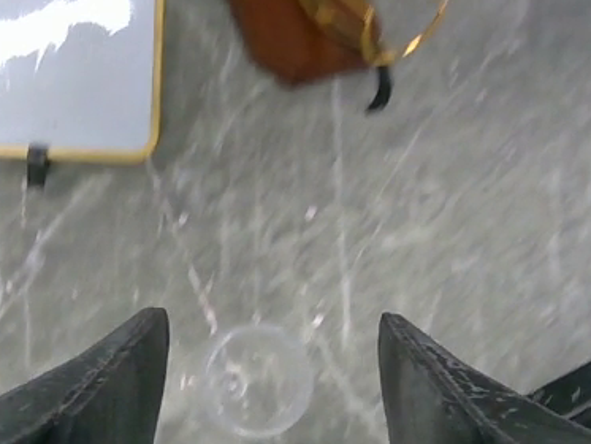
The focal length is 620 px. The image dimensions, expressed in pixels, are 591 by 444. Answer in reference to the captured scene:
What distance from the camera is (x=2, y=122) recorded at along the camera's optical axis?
0.460 m

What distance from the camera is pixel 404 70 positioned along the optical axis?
0.619m

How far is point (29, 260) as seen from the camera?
47.5 centimetres

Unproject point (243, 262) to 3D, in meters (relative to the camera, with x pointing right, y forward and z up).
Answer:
(-0.044, 0.521, -0.034)

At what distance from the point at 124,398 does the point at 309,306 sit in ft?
1.394

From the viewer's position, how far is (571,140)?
65.1cm

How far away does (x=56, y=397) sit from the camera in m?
0.091

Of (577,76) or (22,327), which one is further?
(577,76)

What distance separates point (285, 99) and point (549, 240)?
0.289 m

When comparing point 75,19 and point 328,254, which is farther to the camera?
point 328,254

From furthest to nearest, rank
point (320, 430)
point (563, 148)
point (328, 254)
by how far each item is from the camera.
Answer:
1. point (563, 148)
2. point (328, 254)
3. point (320, 430)

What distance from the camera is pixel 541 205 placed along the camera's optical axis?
24.34 inches

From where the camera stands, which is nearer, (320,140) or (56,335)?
(56,335)

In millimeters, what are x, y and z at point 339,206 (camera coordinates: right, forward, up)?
(39, 559, 13)

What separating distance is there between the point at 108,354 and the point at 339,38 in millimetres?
519

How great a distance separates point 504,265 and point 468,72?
0.659 feet

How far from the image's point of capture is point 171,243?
0.509 metres

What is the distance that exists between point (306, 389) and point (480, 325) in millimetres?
175

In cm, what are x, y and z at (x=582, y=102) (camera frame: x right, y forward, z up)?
(30.5, 67.0, 12.7)

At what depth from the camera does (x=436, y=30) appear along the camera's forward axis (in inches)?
25.34

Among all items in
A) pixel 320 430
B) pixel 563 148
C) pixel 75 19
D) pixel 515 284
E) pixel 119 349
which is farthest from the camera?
pixel 563 148

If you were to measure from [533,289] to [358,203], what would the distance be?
18.7cm

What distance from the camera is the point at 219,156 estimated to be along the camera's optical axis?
0.542 meters
